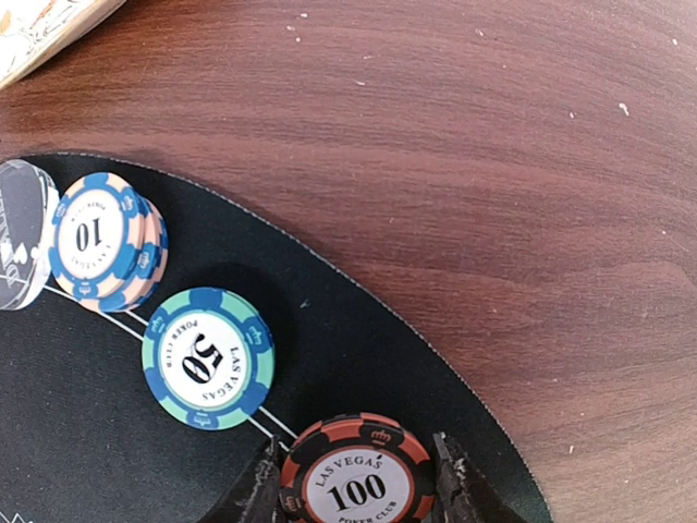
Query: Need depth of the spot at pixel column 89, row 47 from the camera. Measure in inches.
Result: 4.8 inches
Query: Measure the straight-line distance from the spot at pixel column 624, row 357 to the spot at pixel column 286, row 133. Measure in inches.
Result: 5.6 inches
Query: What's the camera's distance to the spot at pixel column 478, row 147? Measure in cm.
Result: 11.5 centimeters
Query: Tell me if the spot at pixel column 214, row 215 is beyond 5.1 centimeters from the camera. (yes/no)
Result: Yes
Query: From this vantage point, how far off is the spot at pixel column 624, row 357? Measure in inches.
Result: 4.2 inches
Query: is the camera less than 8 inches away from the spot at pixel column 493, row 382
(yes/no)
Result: Yes
